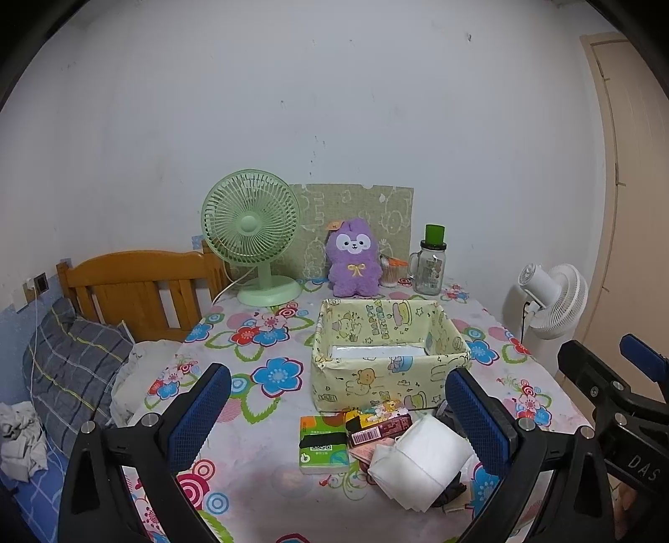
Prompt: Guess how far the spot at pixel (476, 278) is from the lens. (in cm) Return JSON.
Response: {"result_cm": 81.7}

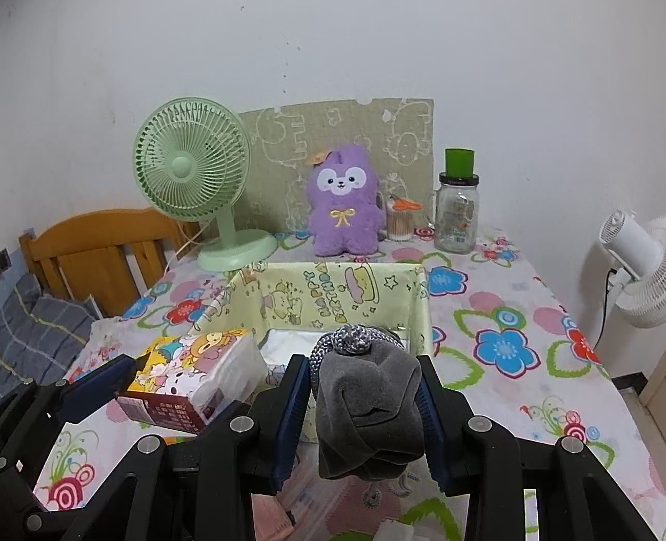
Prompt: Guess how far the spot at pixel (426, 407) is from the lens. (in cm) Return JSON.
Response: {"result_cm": 8.2}

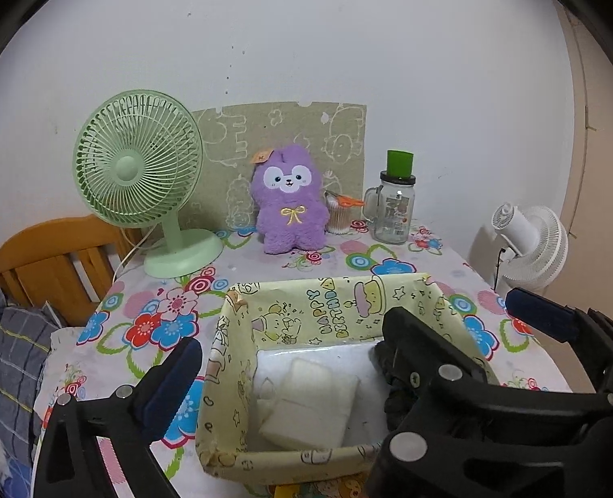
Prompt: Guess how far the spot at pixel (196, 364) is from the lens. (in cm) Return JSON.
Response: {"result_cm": 9.7}

